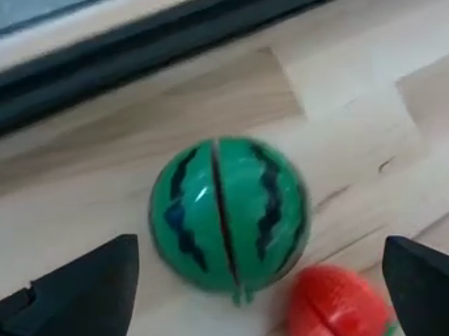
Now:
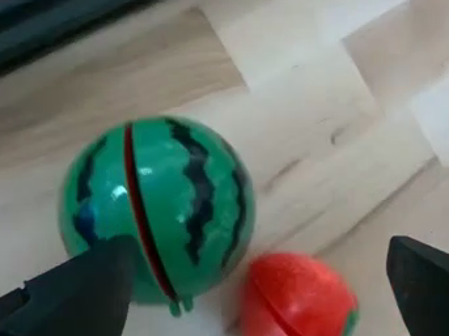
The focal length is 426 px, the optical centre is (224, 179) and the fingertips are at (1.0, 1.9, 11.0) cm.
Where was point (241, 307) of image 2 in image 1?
[288, 310]
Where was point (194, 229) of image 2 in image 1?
[264, 228]
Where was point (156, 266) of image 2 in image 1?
[229, 256]
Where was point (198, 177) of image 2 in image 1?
[270, 186]
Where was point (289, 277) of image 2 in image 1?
[336, 286]
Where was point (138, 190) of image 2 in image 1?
[221, 192]
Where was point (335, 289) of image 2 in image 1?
[376, 302]
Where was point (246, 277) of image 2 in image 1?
[295, 284]
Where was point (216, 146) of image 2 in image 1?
[283, 163]
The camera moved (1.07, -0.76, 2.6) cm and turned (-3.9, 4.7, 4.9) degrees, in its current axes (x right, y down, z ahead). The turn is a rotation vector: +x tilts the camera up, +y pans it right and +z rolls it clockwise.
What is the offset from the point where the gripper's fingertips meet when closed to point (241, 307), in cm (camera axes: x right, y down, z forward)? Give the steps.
In image 1: (288, 310)
Lens distortion: small
Corrected for the turn = (288, 310) rotated by (3.9, -4.7, -4.9) degrees = (261, 274)
Parallax in y = 274 - 307 = -33 px
Pixels from centre = 274 - 179 = 95 px
Depth = (focal length · move down - pixels from centre · move ahead) / parallax = (426 · (-0.76) - 95 · 2.6) / (-33) = (-323.76 - 247) / (-33) = -570.76 / (-33) = 17.3 cm
Right of the camera = (x - centre x) · depth / focal length = (241 - 224) · 17.3 / 426 = 0.7 cm
Down from the camera = (y - centre y) · depth / focal length = (307 - 179) · 17.3 / 426 = 5.2 cm
From the fingertips = (right, down, depth) - fingertips = (0.7, 5.2, 17.3) - (1.0, 1.9, 11.0) = (-0.3, 3.3, 6.3) cm
Would the fingertips close on that exact spot? no
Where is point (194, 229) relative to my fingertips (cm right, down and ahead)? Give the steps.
In image 1: (264, 228)
Lens distortion: small
Corrected for the turn = (264, 228) rotated by (3.9, -4.7, -4.9) degrees = (232, 197)
Parallax in x = 232 - 194 = 38 px
Pixels from centre = 232 - 224 = 8 px
Depth = (focal length · move right - pixels from centre · move ahead) / parallax = (426 · 1.07 - 8 · 2.6) / 38 = (455.82 - 20.8) / 38 = 435.02 / 38 = 11.4 cm
Right of the camera = (x - centre x) · depth / focal length = (194 - 224) · 11.4 / 426 = -0.8 cm
Down from the camera = (y - centre y) · depth / focal length = (229 - 179) · 11.4 / 426 = 1.3 cm
From the fingertips = (right, down, depth) - fingertips = (-0.8, 1.3, 11.4) - (1.0, 1.9, 11.0) = (-1.8, -0.6, 0.4) cm
Would the fingertips close on that exact spot? maybe
